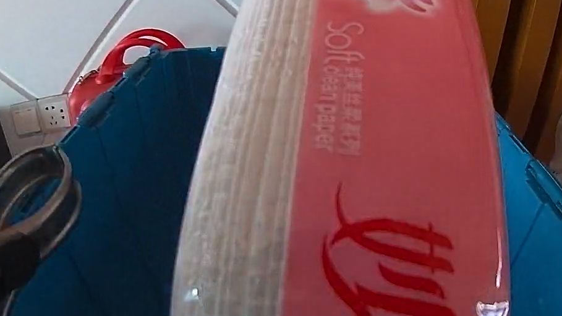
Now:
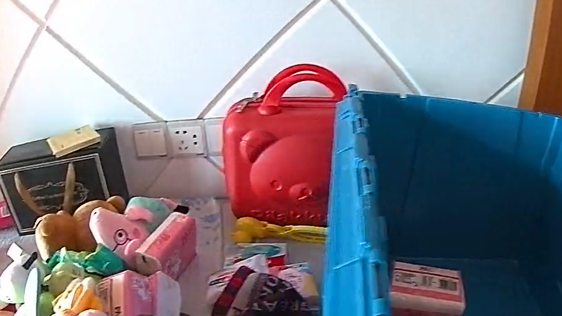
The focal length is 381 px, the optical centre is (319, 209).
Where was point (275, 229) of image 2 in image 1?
hidden
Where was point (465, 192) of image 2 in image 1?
hidden
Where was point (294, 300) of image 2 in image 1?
hidden
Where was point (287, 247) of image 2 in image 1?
hidden
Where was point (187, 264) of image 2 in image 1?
hidden
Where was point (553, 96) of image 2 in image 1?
hidden
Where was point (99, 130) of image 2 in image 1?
out of view
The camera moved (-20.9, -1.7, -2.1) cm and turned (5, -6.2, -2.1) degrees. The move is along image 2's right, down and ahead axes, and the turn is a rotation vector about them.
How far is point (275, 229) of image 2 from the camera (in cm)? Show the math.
Match in image 1: hidden, so can't triangulate
Estimated depth ≈ 67.4 cm
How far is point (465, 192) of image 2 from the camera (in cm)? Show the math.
Match in image 1: hidden, so can't triangulate
Estimated depth ≈ 59.3 cm
